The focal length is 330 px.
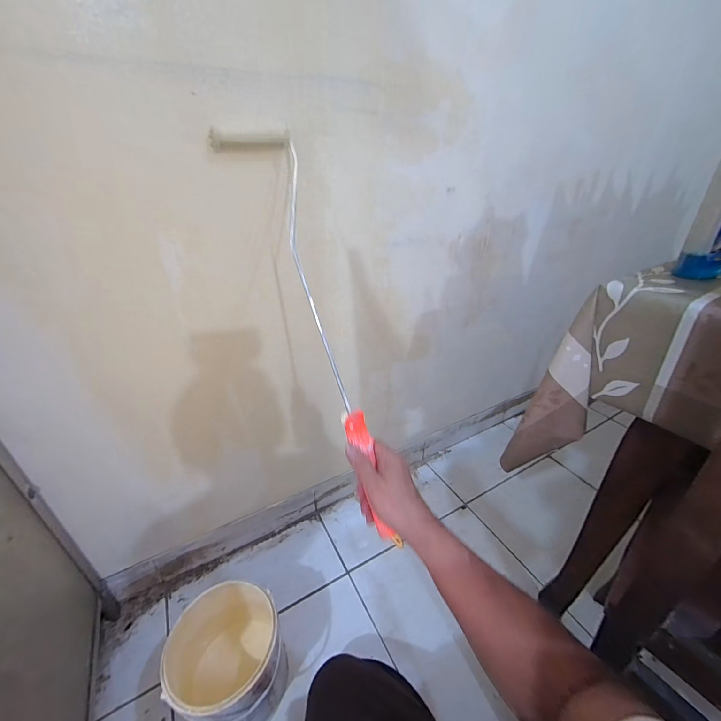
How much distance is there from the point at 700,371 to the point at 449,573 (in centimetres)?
33.6

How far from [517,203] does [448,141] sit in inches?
12.04

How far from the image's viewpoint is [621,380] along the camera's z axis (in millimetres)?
416

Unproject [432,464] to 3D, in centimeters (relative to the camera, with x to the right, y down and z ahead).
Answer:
(25.5, 36.9, 117.7)

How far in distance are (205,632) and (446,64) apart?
116.8cm

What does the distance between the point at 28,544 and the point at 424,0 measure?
3.480ft

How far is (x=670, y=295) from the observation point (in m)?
0.355

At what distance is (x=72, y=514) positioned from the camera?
64.8 centimetres

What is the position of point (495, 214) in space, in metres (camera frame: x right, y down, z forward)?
(0.346, -0.373, 0.845)

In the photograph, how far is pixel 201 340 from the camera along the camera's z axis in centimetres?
59.8

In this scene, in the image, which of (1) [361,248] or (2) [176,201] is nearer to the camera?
(2) [176,201]

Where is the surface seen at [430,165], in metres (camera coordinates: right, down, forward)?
(0.143, -0.397, 0.675)

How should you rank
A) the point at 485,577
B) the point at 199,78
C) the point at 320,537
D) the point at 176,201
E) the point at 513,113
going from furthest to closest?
the point at 320,537, the point at 513,113, the point at 176,201, the point at 199,78, the point at 485,577

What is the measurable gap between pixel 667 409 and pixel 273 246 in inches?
23.95

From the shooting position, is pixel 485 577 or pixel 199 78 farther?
pixel 199 78

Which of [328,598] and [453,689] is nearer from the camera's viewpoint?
[453,689]

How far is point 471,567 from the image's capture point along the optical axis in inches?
13.76

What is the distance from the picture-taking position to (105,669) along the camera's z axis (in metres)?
0.680

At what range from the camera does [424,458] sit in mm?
1187

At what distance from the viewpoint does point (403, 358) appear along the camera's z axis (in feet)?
2.952

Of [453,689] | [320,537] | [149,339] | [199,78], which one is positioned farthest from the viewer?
[320,537]

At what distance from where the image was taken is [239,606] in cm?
71.8

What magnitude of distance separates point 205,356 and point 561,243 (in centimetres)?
108.8
